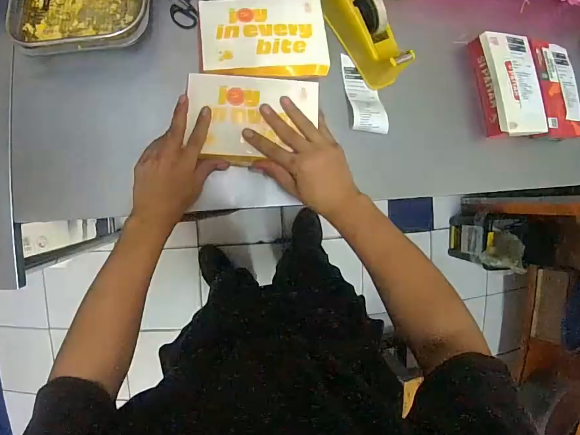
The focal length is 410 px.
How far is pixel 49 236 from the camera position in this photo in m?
0.934

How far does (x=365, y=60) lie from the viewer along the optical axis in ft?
1.845

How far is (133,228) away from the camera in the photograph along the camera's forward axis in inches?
17.66

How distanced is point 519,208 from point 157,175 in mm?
1202

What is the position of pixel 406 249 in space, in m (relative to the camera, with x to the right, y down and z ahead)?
(0.137, 0.037, 0.458)

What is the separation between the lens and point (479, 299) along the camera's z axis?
162.7 cm

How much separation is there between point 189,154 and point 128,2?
0.268m

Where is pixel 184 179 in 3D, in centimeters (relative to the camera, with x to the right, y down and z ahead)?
(-12.8, -4.7, 48.0)

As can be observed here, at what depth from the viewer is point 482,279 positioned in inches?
62.80

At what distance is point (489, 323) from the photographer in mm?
1610

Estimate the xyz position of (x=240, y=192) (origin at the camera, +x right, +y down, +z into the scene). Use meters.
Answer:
(-0.109, -0.054, 0.884)

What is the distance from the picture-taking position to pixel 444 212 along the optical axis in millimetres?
1556

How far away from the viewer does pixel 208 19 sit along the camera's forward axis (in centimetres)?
48.8

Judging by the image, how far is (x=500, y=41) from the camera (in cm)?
58.2
